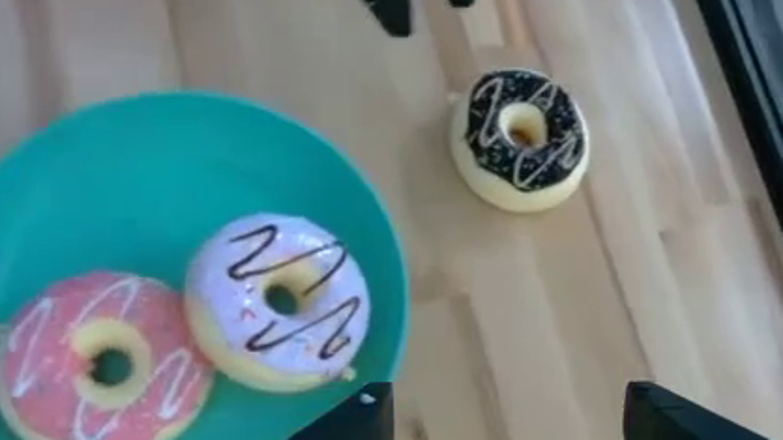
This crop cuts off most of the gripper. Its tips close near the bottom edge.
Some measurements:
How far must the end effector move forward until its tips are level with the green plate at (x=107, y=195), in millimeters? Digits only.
194
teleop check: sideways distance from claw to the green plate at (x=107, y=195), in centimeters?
18.3 left
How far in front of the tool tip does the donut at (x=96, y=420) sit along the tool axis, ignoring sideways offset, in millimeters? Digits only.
120
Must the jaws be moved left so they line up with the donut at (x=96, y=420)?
yep
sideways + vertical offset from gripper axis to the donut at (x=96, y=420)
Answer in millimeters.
162 left, 73 down
